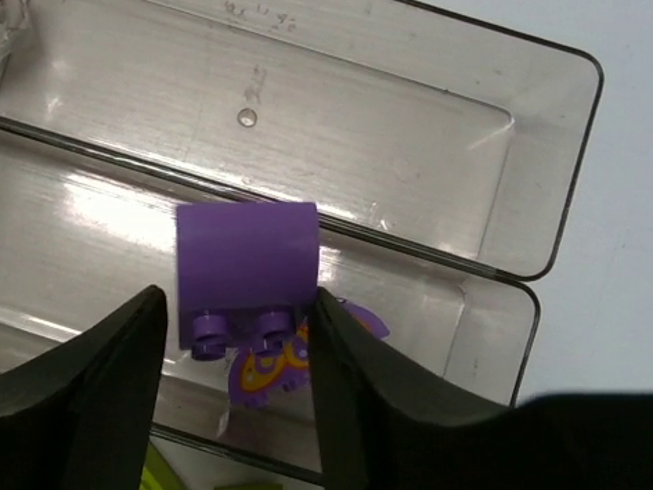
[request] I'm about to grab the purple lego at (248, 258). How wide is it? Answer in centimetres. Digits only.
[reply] 3.5
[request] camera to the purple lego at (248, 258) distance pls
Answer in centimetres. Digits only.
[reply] 13.5
